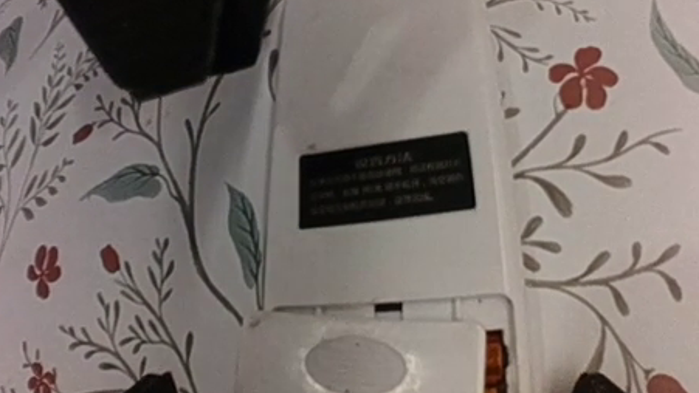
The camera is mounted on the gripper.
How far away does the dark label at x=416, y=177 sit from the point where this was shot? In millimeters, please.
107 millimeters.
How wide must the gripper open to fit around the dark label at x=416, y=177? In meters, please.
0.016 meters.
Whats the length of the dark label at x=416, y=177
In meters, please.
0.036 meters.
